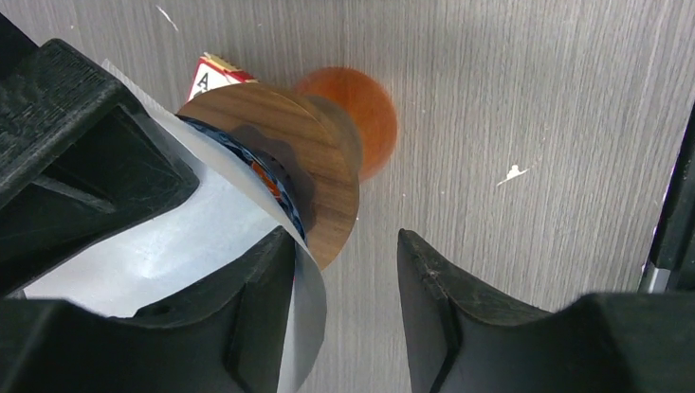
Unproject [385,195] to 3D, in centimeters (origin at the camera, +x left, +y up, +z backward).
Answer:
(-3.0, 0.1, -32.9)

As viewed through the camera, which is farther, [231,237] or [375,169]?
[375,169]

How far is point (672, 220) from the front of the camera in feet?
0.906

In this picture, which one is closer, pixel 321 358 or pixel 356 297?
pixel 356 297

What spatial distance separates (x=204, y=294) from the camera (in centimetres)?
8.5

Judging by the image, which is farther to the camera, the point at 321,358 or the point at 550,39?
the point at 321,358

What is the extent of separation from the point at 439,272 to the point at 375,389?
1.172 ft

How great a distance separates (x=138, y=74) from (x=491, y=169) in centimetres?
30.1

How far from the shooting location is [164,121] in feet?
0.363

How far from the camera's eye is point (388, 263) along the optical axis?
352 mm

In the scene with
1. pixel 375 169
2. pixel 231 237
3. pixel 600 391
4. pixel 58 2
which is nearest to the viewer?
pixel 600 391

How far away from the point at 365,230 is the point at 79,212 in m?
0.255

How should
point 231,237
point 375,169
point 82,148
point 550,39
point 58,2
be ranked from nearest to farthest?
1. point 82,148
2. point 231,237
3. point 550,39
4. point 375,169
5. point 58,2

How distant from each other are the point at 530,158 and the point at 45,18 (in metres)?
0.420

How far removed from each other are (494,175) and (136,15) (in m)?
0.311

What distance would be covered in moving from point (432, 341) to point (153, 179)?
9.3cm

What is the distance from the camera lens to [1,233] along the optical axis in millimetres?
92

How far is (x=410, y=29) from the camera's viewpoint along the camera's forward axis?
279mm

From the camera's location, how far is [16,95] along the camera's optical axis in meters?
0.078

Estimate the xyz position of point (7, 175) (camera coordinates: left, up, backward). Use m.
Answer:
(0.060, 0.004, -0.072)

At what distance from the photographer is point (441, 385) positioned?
7.6cm

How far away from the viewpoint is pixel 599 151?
10.82 inches

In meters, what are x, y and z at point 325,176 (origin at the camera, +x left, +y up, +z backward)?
(0.009, 0.009, -0.178)
